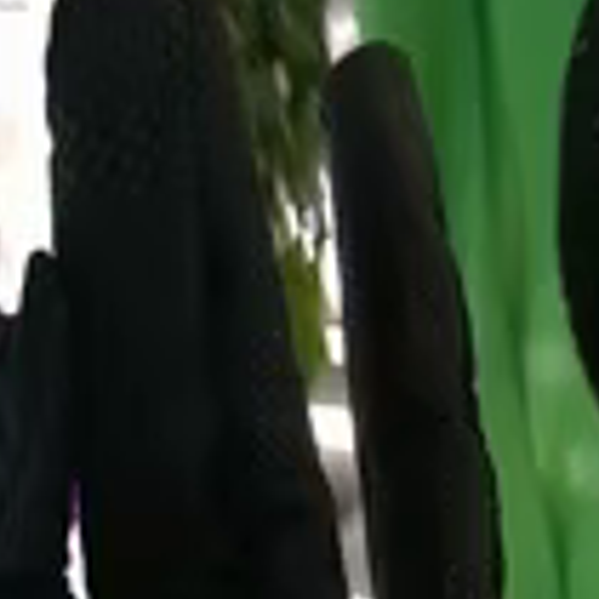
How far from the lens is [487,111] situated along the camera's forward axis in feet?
4.149

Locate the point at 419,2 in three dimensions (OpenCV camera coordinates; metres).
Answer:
(0.230, -0.324, 1.298)

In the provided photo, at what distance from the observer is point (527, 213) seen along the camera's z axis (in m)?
1.244

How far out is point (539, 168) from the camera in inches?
47.98

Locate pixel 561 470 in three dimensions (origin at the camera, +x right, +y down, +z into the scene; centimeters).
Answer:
(48.7, 18.2, 122.6)

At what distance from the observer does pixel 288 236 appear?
9.246ft

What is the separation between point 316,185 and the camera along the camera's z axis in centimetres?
278.5

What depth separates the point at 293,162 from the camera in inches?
109.76

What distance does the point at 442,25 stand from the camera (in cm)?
128.4

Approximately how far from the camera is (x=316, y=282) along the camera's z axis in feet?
8.816

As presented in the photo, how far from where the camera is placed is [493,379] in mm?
1266
